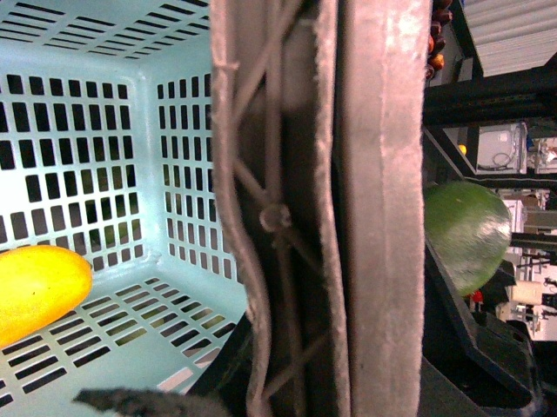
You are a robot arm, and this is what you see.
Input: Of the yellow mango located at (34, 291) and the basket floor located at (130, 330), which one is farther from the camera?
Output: Probably the basket floor.
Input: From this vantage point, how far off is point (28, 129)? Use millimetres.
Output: The depth is 256 millimetres.
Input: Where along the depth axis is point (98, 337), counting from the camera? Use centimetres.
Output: It's roughly 27 centimetres from the lens.
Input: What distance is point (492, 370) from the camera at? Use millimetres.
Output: Maybe 134 millimetres.
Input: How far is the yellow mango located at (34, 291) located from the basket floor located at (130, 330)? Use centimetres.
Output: Roughly 8 centimetres.
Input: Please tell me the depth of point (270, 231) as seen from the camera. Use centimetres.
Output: Depth: 8 centimetres.
